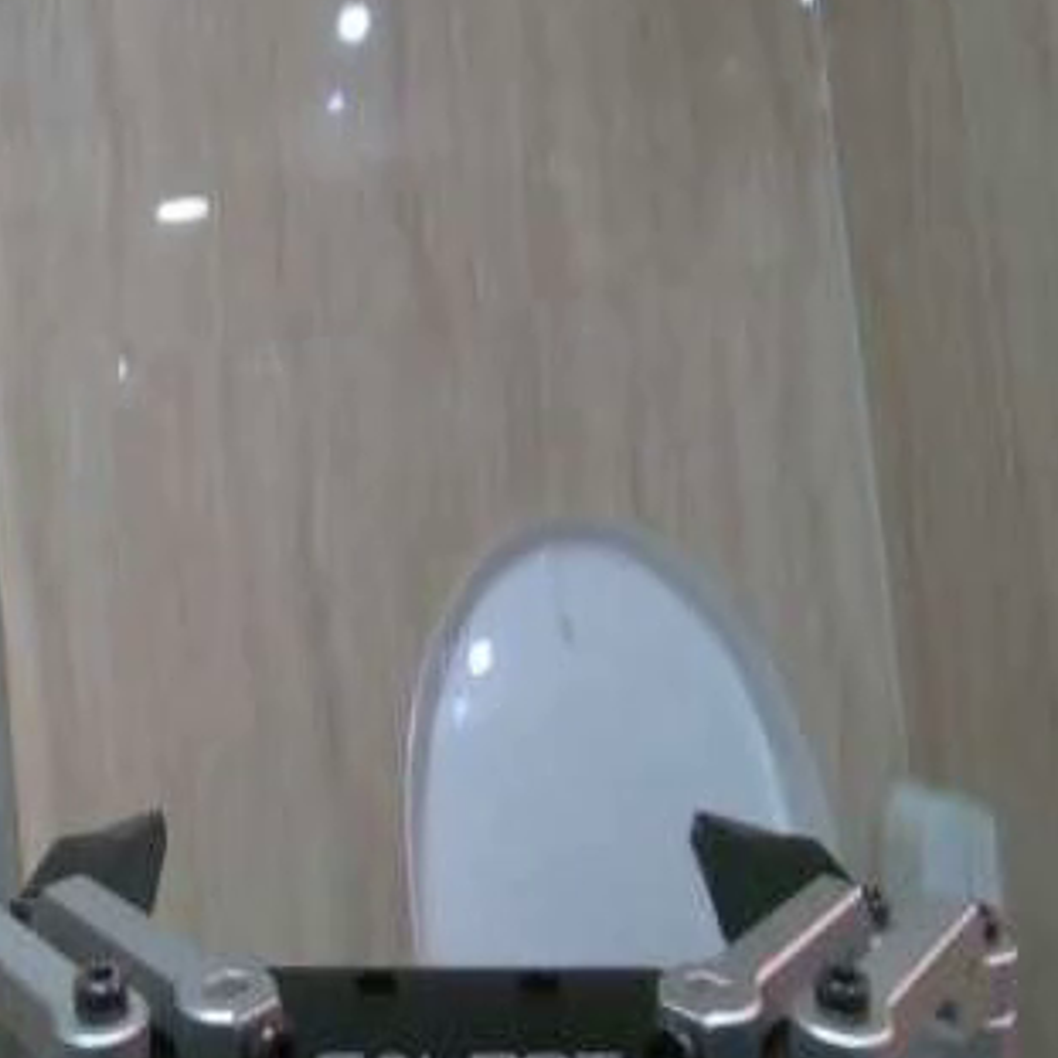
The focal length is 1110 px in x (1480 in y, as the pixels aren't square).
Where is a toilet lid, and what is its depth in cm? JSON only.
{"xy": [593, 702], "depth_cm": 105.4}
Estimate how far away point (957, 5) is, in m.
1.153
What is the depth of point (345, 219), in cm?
130.9
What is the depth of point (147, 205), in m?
1.279
